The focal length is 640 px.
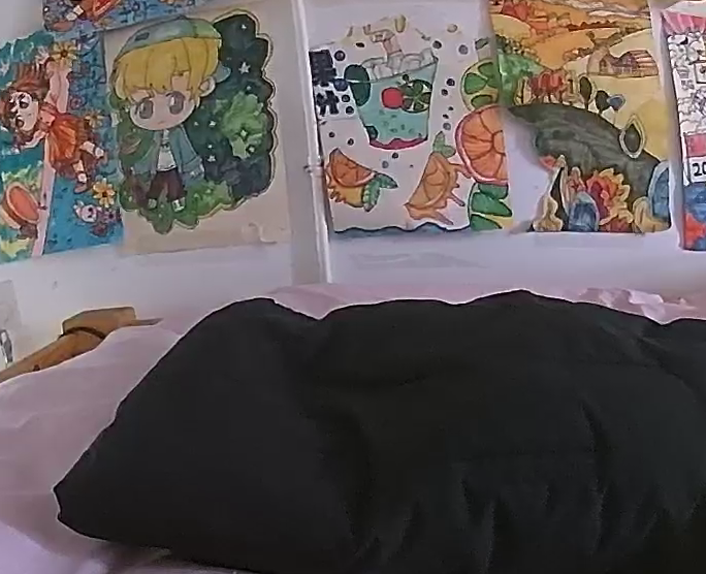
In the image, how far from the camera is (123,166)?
2.927ft

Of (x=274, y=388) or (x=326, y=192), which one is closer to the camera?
(x=274, y=388)

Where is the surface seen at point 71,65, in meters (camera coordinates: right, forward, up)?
(-0.410, 0.867, 0.361)

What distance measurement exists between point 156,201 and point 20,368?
321mm

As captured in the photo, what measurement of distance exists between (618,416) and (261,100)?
728mm

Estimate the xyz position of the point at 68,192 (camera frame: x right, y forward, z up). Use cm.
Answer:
(-42.8, 90.2, 16.1)

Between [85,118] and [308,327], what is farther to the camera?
[85,118]

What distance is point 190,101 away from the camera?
2.870 feet

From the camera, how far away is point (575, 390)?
0.281 metres

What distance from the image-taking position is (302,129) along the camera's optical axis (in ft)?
2.870

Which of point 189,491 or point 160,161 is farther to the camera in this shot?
point 160,161

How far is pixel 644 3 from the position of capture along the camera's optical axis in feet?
2.698

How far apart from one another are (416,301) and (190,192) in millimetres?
574

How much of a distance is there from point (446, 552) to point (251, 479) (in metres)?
0.089

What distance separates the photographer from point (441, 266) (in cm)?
90.0

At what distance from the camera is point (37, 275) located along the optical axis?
3.052ft

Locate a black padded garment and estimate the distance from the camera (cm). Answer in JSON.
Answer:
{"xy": [516, 449], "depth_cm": 25.9}

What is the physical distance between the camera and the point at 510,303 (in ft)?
1.295
